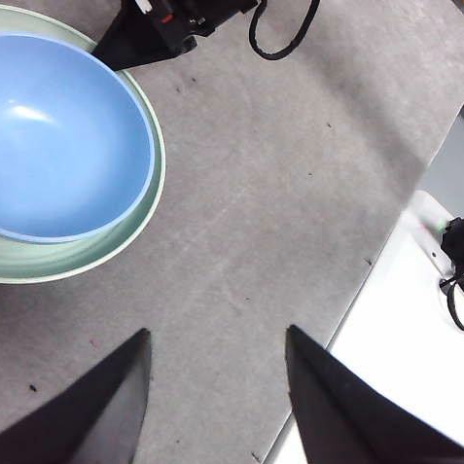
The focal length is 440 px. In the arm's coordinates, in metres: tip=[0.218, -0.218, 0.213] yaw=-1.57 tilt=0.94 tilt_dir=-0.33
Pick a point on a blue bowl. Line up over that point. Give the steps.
Blue bowl: pixel (30, 138)
Where the gripper would land: (101, 420)
Error right in the image ~ -0.076 m
Error up in the image ~ 0.170 m
Image right, in the arm's axes = (cos(yaw), sin(yaw)) = (cos(-1.57), sin(-1.57)) = (0.001, -1.000)
Image up, in the arm's axes = (-sin(yaw), cos(yaw)) = (1.000, 0.001)
Move = error right * image right + error up * image up = -0.076 * (0.001, -1.000) + 0.170 * (1.000, 0.001) = (0.170, 0.076) m
New position = tip + move = (0.218, -0.218) + (0.170, 0.076) = (0.388, -0.142) m
Distance to move = sqrt(0.170**2 + 0.076**2) = 0.186 m
Already lined up (within 0.02 m)? 0.186 >= 0.02, so no
